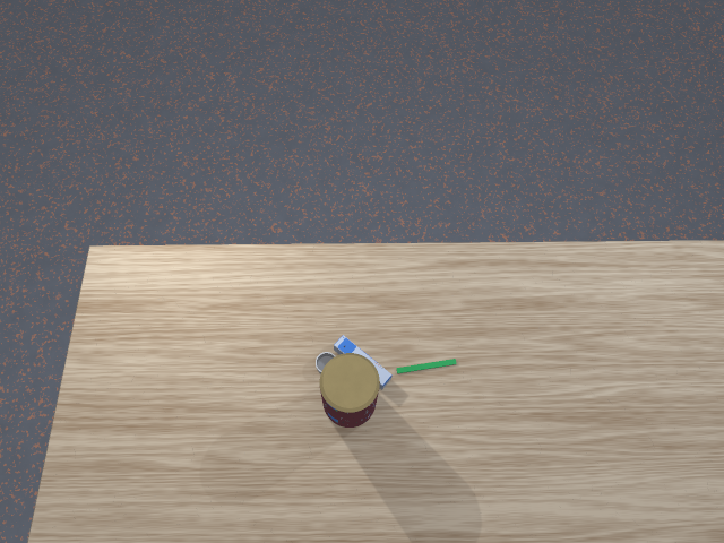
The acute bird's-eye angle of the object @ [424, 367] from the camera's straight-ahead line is 78 degrees.
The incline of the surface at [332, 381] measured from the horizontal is 0 degrees.
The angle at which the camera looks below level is 64 degrees.
